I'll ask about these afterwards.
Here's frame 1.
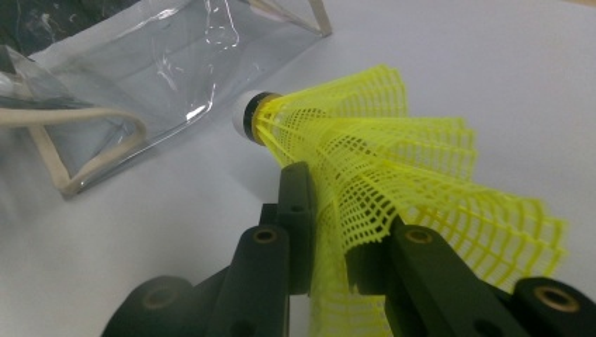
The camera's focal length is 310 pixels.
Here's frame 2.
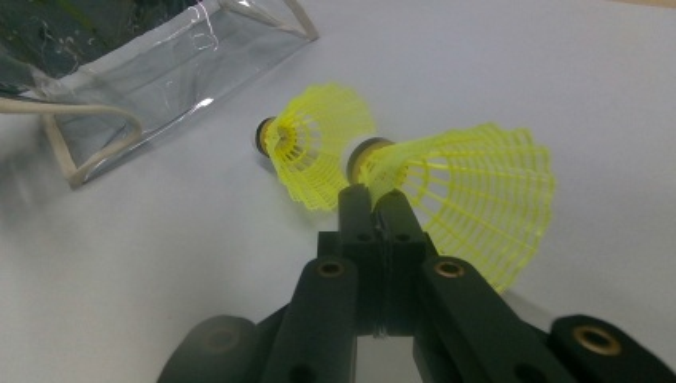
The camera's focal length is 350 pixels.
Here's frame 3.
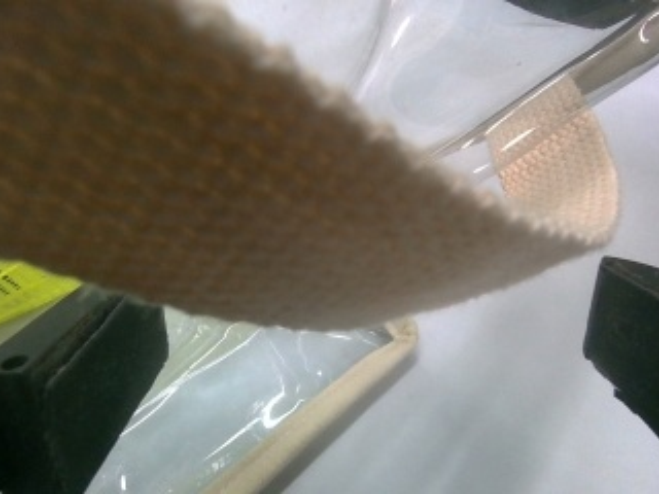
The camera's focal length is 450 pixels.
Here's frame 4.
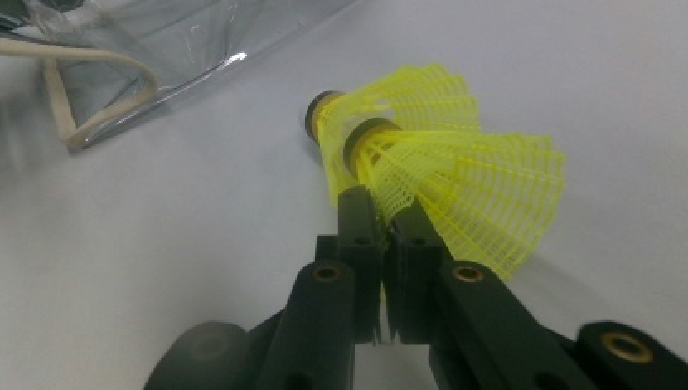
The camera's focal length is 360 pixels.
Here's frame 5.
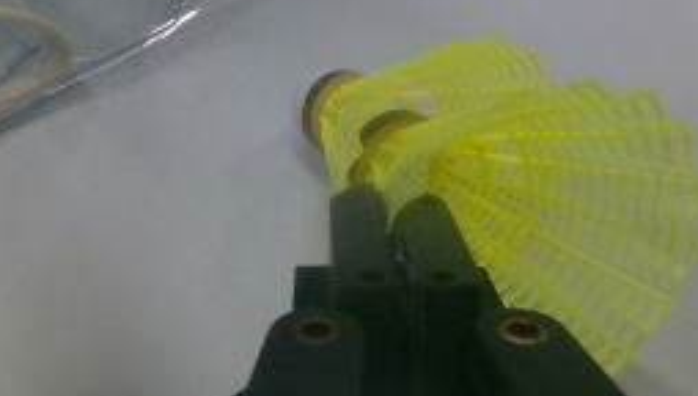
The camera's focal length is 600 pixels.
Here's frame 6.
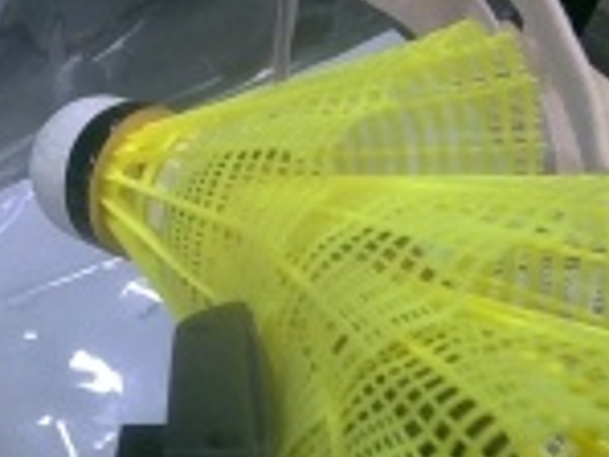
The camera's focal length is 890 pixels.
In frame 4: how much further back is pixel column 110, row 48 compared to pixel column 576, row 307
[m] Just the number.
0.176
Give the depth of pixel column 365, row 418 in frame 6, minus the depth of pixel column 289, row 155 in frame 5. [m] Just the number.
-0.113
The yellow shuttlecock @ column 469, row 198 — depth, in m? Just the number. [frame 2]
0.142
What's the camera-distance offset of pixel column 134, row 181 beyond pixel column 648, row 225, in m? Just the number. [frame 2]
0.112
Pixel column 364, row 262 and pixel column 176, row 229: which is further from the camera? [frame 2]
pixel column 176, row 229
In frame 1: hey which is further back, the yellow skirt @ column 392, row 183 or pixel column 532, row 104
pixel column 532, row 104
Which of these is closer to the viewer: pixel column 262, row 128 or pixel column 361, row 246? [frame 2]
pixel column 361, row 246
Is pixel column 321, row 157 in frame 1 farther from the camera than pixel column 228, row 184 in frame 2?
nope
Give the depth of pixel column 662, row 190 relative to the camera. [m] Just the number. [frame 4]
0.132
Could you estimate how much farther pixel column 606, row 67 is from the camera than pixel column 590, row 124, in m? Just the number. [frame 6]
1.503
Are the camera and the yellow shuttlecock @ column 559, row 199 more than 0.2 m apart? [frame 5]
nope
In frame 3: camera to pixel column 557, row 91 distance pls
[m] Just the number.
0.111
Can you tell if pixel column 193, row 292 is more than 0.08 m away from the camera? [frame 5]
yep
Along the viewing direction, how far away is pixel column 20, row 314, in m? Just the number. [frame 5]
0.184
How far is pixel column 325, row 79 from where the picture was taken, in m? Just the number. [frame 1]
0.236
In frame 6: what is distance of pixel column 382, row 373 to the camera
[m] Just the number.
0.091
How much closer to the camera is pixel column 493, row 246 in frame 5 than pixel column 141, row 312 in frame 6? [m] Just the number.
0.242
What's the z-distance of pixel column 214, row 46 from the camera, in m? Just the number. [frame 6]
0.359
